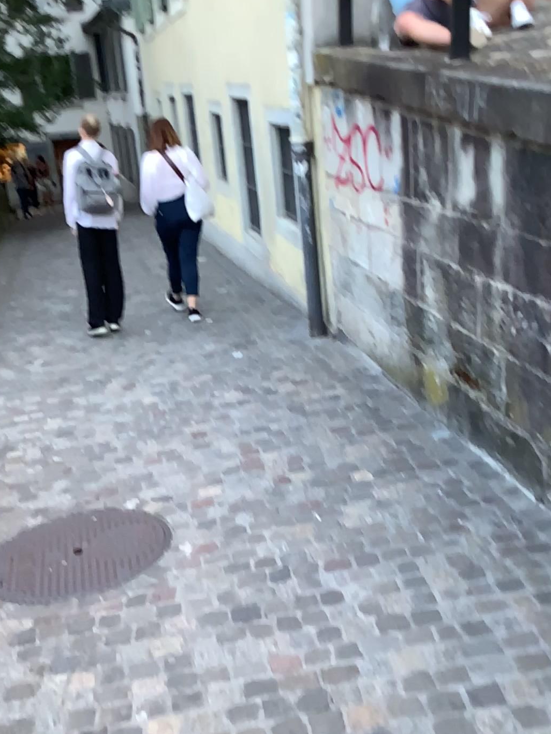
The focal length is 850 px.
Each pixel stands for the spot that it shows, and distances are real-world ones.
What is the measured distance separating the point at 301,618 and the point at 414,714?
1.90 feet

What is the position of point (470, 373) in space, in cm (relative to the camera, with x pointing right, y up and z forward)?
(86, -3, 375)

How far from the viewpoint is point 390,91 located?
4.04 metres

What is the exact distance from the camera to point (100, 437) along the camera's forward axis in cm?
456

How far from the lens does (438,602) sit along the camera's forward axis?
8.62 feet

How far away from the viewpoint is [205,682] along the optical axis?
7.82 feet

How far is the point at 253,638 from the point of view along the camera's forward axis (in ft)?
8.44

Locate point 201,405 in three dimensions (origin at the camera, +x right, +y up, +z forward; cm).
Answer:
(-42, -22, 484)

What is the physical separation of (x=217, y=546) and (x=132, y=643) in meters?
0.65

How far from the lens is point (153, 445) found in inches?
171

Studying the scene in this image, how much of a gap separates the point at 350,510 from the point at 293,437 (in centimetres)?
87

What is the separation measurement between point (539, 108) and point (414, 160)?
133 centimetres

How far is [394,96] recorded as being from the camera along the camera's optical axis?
13.1 feet

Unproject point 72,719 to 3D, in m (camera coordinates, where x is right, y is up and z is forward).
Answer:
(-0.55, -0.96, 2.29)

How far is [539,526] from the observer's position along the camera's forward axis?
303 cm

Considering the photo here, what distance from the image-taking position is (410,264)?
4.26m
